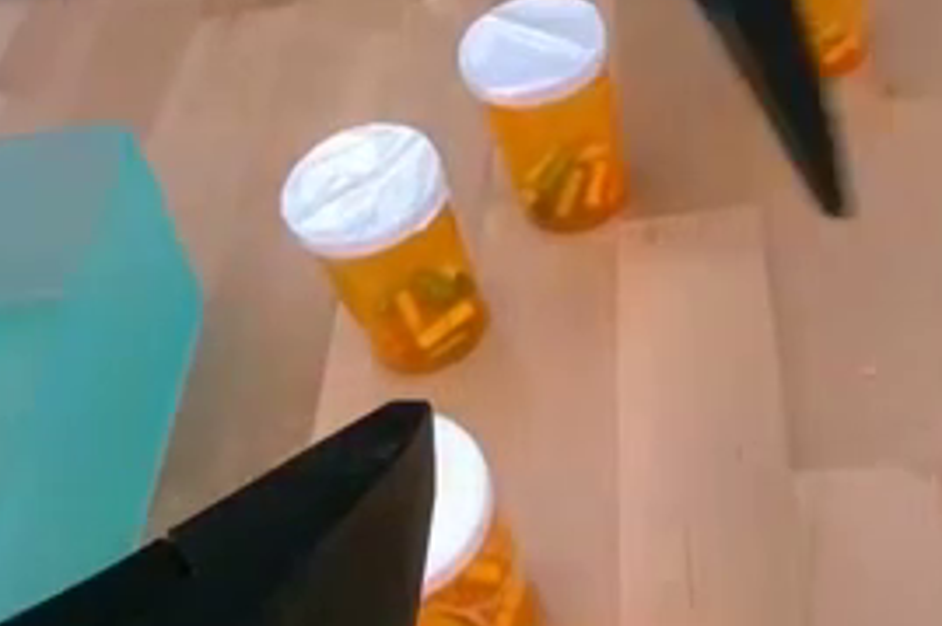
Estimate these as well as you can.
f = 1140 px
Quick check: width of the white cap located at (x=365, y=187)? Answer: Roughly 4.4 cm.
